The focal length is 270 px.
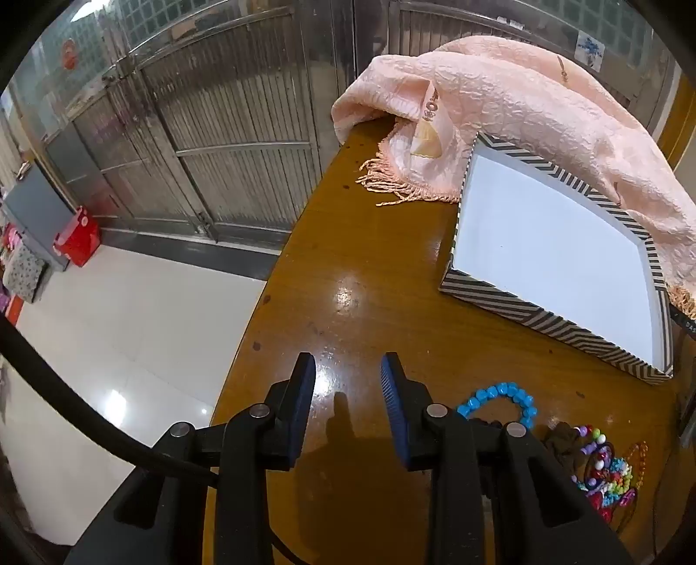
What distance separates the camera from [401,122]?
1.034 feet

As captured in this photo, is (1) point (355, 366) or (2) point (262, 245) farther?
(2) point (262, 245)

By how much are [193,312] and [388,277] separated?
1177 millimetres

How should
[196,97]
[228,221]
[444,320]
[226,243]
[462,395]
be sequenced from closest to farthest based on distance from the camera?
[462,395], [444,320], [196,97], [228,221], [226,243]

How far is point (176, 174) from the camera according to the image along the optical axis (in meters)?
0.90

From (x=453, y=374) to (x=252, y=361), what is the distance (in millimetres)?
152

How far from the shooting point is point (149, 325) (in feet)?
3.54

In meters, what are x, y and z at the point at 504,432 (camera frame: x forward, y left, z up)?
(0.065, -0.049, -0.044)

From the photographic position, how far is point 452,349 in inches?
7.43

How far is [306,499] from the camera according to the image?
142mm

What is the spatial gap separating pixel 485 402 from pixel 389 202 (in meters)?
0.20

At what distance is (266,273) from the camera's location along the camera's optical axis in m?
1.19

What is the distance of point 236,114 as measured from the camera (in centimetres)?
63.3

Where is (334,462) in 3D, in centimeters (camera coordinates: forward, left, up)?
(15.5, 1.0, -11.6)

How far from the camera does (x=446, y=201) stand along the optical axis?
259 mm

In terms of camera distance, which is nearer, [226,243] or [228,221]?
[228,221]

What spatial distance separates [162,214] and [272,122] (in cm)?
99.6

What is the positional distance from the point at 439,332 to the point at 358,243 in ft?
0.35

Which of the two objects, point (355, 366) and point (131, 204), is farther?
point (131, 204)

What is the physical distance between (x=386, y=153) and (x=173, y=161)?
100.9 centimetres

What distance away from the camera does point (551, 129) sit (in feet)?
0.68

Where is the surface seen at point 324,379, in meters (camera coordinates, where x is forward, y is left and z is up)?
(0.184, 0.017, -0.062)

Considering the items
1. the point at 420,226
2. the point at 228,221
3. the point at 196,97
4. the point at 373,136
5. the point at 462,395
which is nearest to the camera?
the point at 462,395
